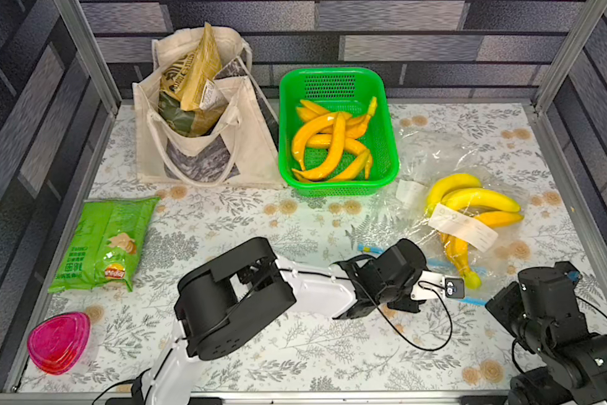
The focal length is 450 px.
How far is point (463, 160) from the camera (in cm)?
107.2
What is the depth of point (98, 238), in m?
0.905
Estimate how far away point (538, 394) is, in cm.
65.3
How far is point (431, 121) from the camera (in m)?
1.190
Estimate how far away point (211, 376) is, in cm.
80.7
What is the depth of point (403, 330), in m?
0.856
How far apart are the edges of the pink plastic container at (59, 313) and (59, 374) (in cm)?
9.5
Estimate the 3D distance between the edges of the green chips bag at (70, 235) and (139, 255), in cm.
14.5
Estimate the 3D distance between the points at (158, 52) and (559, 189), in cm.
97.4
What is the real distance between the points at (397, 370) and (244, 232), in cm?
41.1
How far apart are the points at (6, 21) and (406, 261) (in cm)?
83.3
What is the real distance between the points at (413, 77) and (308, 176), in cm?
42.8
